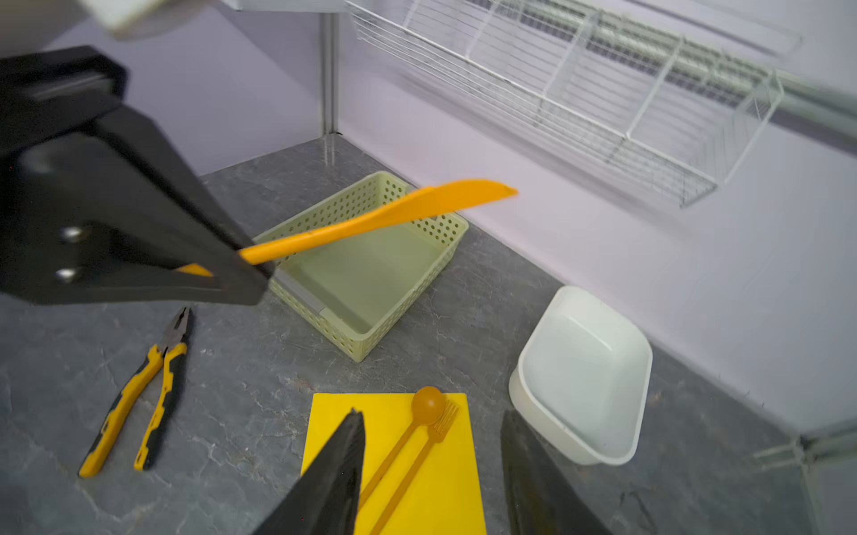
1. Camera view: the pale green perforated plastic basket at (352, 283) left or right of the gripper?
left
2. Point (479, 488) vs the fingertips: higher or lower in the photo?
lower
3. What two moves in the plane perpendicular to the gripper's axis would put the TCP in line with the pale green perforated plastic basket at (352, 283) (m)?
left: 0.129m, down: 0.175m
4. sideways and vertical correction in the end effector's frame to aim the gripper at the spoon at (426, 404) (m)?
left: 0.005m, down: 0.242m
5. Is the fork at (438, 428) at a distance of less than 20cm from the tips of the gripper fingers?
no
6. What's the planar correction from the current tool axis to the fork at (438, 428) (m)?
right: 0.010m, down: 0.265m
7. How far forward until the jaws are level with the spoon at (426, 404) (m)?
roughly 0.202m
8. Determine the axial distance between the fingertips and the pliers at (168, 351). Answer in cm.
roughly 21.2cm
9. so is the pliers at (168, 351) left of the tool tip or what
yes
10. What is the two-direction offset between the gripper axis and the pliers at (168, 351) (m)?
left: 0.312m, down: 0.167m
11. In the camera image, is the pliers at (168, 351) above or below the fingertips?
above
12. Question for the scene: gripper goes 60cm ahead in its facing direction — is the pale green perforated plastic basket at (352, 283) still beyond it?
no
